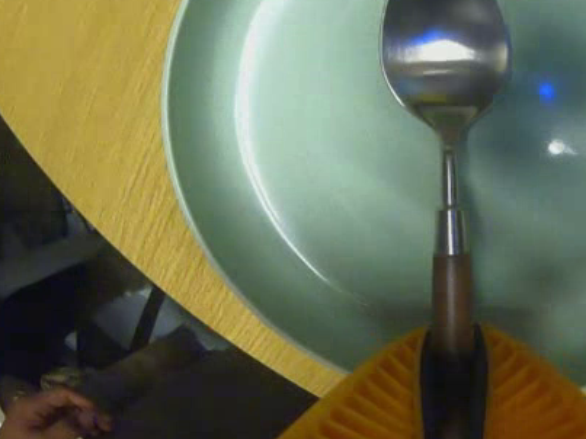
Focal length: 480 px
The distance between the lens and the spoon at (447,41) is 11.3 cm.
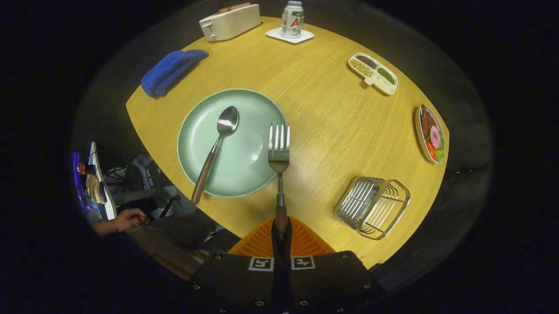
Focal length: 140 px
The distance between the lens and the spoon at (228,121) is 23.4 cm.
